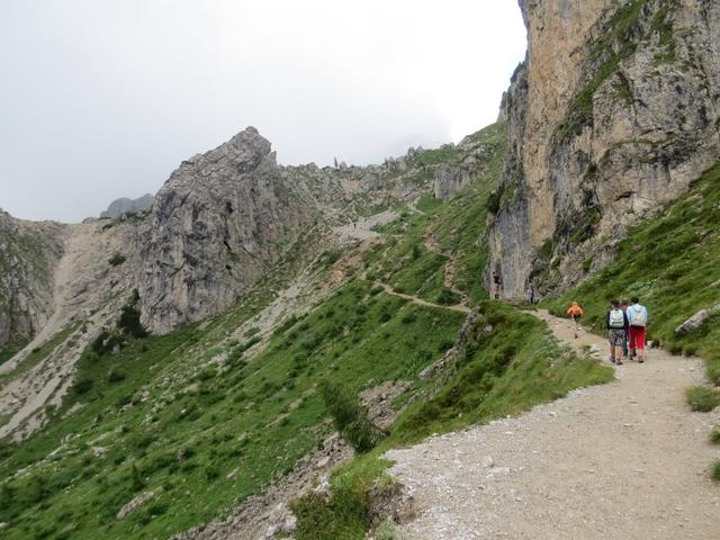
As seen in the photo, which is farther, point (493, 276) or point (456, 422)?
point (493, 276)

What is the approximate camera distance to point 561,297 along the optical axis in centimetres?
3628

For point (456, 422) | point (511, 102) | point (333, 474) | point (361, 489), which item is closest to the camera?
point (361, 489)

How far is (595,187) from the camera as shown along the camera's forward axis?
4278 centimetres

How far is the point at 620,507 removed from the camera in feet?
34.9

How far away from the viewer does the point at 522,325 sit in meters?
29.4

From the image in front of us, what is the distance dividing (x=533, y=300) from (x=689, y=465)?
124 ft

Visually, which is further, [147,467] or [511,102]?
[511,102]

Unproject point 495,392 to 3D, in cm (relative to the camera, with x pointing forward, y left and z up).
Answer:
(2198, -622, -560)

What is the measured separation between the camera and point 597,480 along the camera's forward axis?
39.2ft

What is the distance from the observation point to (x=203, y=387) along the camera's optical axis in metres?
73.2

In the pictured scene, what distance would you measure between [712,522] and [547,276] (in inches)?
1596

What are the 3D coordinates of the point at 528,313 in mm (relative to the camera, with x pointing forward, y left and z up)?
(32375, -11369, -2928)

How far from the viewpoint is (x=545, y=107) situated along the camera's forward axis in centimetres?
5900

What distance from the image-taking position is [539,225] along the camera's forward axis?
5550 centimetres

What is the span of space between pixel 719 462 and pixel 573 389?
766 cm

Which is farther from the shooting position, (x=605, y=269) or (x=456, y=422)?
(x=605, y=269)

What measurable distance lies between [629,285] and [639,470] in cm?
2016

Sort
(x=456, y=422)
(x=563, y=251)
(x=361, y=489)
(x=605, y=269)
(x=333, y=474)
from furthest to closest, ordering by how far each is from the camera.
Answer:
1. (x=563, y=251)
2. (x=605, y=269)
3. (x=456, y=422)
4. (x=333, y=474)
5. (x=361, y=489)

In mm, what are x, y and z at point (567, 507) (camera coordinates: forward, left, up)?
(11031, -4781, -5481)

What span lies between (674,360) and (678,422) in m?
5.53

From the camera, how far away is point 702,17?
4256 cm

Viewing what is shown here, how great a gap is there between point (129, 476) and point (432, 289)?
4329 centimetres
